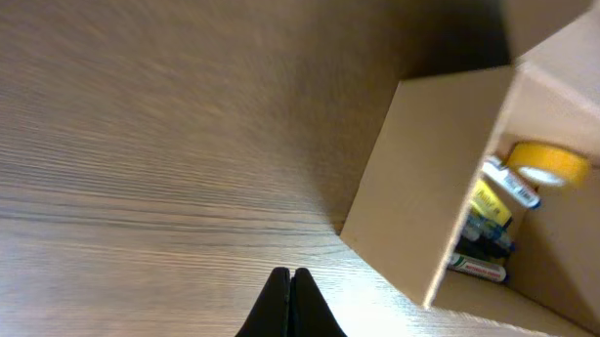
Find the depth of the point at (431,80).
roughly 214 millimeters
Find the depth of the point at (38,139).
roughly 187 millimeters
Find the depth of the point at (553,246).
roughly 284 millimeters
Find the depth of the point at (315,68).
roughly 229 millimeters
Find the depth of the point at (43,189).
roughly 191 millimeters
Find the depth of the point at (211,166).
roughly 219 millimeters
